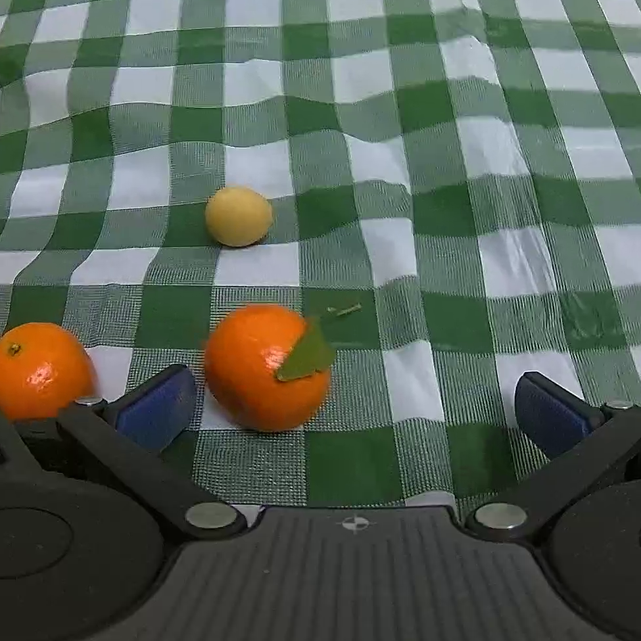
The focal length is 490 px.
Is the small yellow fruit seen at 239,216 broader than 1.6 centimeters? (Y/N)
Y
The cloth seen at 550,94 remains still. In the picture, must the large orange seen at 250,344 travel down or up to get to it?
up
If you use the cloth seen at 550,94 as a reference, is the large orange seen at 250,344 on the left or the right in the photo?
left
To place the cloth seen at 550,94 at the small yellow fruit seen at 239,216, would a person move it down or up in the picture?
down
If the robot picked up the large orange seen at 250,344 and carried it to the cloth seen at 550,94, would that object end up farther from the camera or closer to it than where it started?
farther
